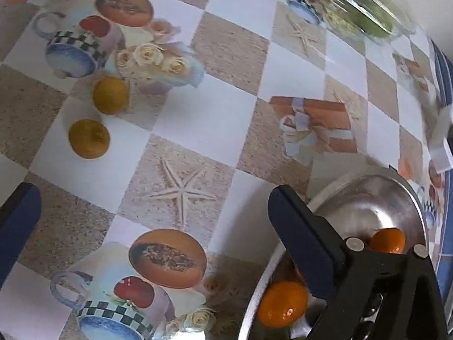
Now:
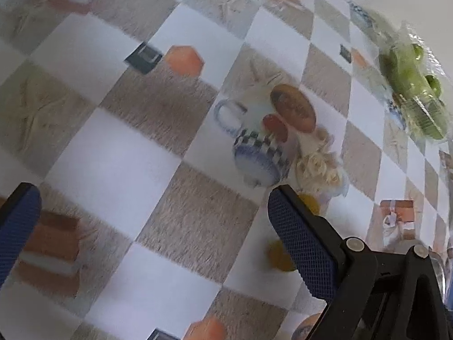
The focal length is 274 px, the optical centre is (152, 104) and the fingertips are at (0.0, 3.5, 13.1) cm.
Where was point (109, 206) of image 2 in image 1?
out of view
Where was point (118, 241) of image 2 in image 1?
out of view
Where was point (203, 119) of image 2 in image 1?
[23, 30]
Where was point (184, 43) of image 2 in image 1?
out of view
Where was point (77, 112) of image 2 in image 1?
out of view
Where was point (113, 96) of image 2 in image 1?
out of view
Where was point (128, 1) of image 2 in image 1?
out of view
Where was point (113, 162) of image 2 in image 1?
out of view
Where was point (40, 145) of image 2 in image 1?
out of view
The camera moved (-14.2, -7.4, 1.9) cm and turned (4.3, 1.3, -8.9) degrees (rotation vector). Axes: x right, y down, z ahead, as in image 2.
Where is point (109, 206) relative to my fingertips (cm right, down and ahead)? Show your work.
In image 1: out of view, so can't triangulate
Estimated depth ≈ 15.7 cm
Right of the camera ≈ -2.6 cm
Down from the camera ≈ 6.2 cm
From the fingertips = (right, down, depth) − fingertips = (-2.6, 6.2, 15.7) − (0.0, 3.5, 13.1) = (-2.6, 2.7, 2.6) cm
If I closed now, would that point be between the fingertips? no
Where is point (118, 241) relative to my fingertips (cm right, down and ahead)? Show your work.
In image 1: out of view, so can't triangulate
Estimated depth ≈ 14.8 cm
Right of the camera ≈ -2.0 cm
Down from the camera ≈ 8.2 cm
From the fingertips = (right, down, depth) − fingertips = (-2.0, 8.2, 14.8) − (0.0, 3.5, 13.1) = (-2.0, 4.7, 1.7) cm
If I closed now, would that point be between the fingertips? no
